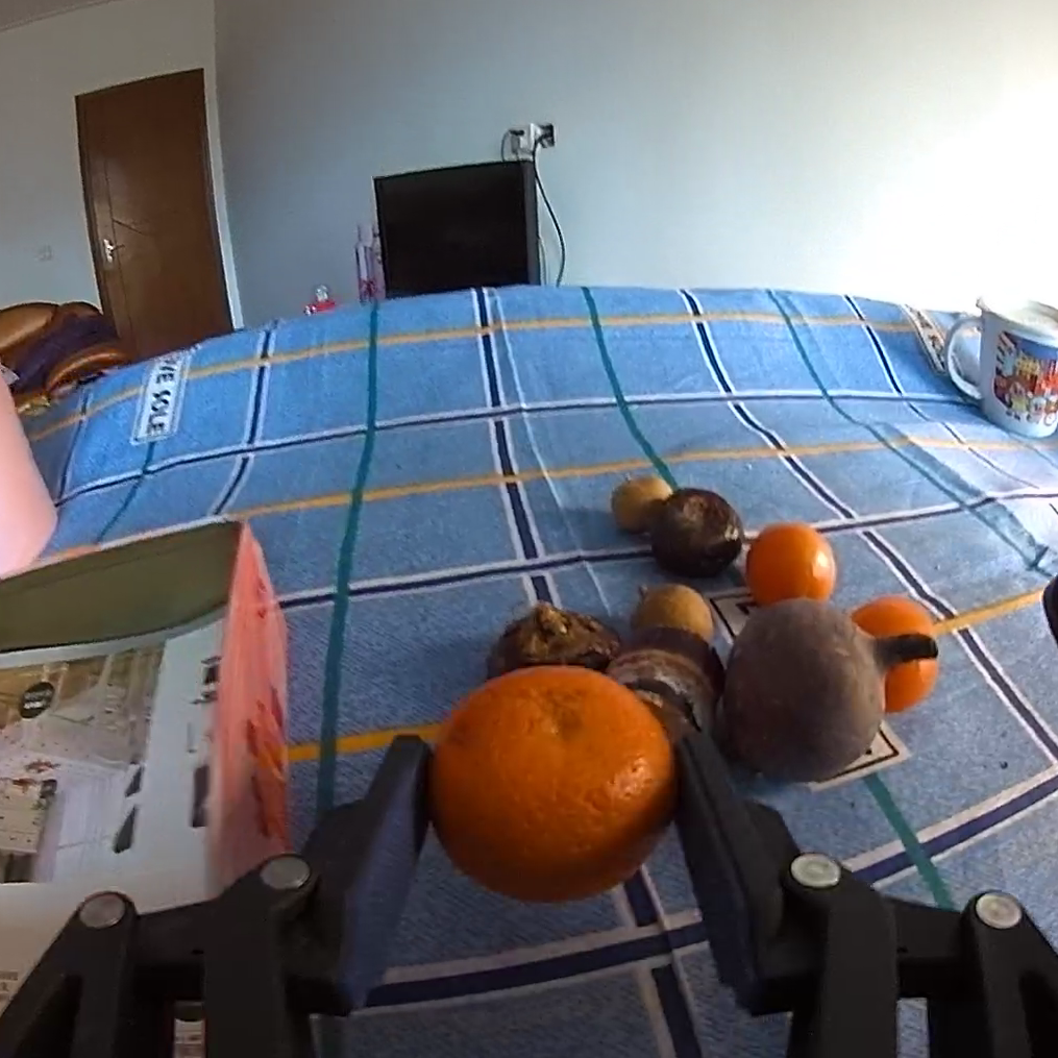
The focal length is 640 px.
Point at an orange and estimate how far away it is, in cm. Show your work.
Location: (554, 790)
Opposite edges: (429, 783), (674, 783)
Span in the image = 674 - 429 = 245 px
Physical span: about 4.2 cm
Distance = focal length * physical span / span in the image = 640 * 4.2 / 245 = 11.0 cm
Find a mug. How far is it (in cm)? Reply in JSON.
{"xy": [1028, 344], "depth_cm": 34.9}
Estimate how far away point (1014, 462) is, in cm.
34.7
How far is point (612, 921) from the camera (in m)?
0.136
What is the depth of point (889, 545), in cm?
26.2
